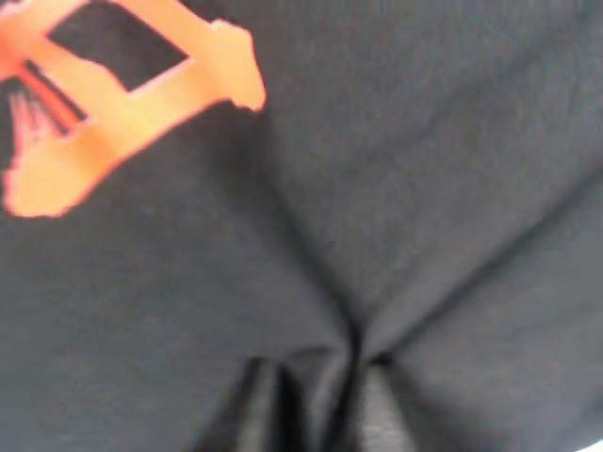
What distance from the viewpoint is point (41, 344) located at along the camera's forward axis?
11.7cm

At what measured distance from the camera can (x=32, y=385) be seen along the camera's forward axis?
12.1 cm

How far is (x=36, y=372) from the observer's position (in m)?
0.120

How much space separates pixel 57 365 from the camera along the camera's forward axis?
11.9 cm

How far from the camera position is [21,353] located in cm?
11.8
